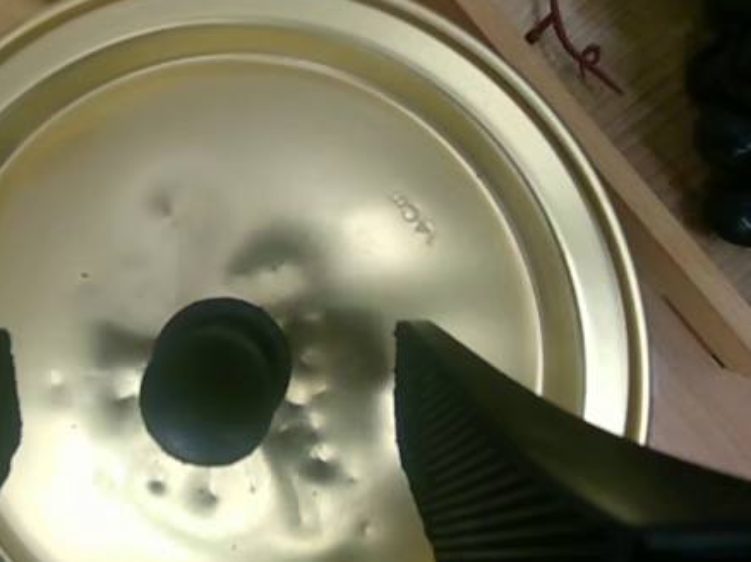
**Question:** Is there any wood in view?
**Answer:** Yes, there is wood beside the metal lid.

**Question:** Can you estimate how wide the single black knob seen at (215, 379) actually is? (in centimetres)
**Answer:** 2.4

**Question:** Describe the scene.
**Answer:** A shiny, gold-coloured round metal lid with a black knob fills most of the view, and its surface is dented. Dark gripper fingers reach in from the left and lower right. Beyond the lid are wooden surfaces, a thin reddish twisted object and some shiny black objects.

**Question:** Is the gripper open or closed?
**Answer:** It is open.

